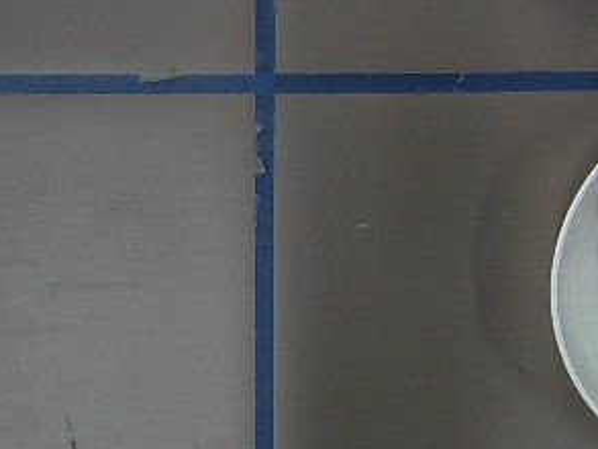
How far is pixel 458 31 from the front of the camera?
19.32 inches

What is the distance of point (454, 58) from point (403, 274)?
11.6 cm

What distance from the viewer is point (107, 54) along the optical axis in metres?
0.49

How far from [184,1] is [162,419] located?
222 millimetres

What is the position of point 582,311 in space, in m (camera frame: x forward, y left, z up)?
(0.501, -0.149, -0.046)

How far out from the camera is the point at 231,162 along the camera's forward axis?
49.4cm

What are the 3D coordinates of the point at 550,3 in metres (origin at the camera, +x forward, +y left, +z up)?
(0.491, -0.128, 0.114)

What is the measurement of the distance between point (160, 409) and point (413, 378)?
13.7cm

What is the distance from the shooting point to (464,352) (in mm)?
509

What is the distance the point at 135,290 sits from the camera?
499 millimetres

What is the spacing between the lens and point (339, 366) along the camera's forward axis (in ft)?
1.66

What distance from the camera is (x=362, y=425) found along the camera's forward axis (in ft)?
1.68

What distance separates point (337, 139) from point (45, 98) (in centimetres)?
15.3

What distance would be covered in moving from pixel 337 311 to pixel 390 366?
0.137ft

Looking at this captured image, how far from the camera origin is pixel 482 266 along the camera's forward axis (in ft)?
1.66

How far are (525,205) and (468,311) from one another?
0.06 m

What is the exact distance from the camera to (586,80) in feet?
1.63

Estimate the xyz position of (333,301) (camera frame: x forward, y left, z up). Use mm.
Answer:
(503, -18, -41)
